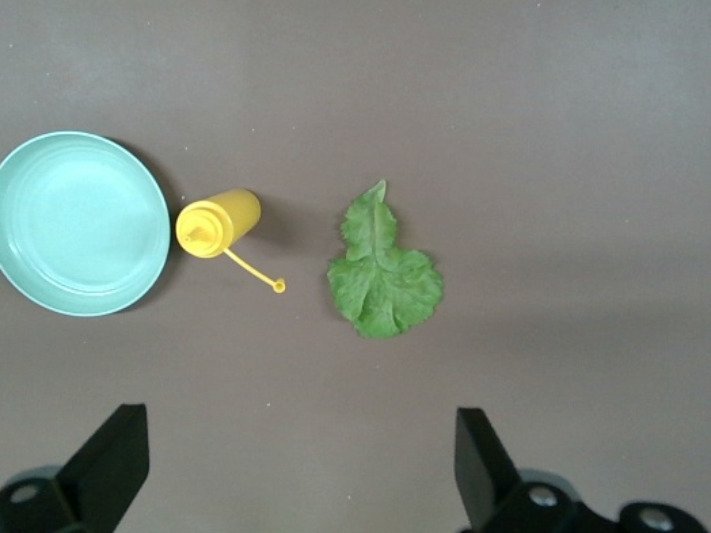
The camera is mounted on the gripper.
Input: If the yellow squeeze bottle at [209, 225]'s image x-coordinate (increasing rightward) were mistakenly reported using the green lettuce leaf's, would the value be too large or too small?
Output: too large
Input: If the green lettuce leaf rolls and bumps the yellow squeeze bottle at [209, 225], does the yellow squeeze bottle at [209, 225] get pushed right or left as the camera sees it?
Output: left
